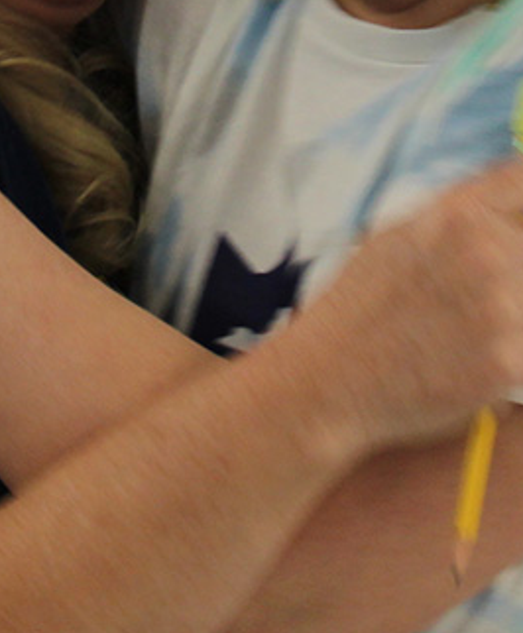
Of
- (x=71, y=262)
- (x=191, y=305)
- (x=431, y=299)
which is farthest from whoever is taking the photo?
(x=191, y=305)

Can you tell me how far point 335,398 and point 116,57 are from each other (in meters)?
0.71

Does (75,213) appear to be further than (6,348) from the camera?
Yes

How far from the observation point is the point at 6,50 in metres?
1.27

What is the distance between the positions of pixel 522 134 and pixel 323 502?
0.23 m

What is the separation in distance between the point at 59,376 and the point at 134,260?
36cm

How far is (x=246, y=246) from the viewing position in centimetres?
121

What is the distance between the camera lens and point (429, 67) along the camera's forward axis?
1152mm

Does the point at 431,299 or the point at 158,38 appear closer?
the point at 431,299

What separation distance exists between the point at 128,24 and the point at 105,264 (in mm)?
306

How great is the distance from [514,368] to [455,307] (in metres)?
0.04

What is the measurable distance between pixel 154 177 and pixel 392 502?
1.52 ft

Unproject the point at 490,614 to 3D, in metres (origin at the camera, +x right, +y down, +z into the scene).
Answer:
(0.14, 0.18, 1.07)

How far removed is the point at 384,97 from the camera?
1.18m

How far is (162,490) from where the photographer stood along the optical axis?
90cm

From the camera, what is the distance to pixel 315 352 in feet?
2.94

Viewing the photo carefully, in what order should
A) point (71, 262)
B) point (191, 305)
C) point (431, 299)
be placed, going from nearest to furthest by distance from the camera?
1. point (431, 299)
2. point (71, 262)
3. point (191, 305)

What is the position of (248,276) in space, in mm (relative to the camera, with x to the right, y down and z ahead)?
(-9, -28, 1202)

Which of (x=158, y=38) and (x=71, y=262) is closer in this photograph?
(x=71, y=262)

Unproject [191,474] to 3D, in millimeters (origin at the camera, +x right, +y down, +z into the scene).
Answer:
(-36, 81, 897)

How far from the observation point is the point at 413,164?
1055mm

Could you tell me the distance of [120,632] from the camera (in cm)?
91

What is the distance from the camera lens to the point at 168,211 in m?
1.30
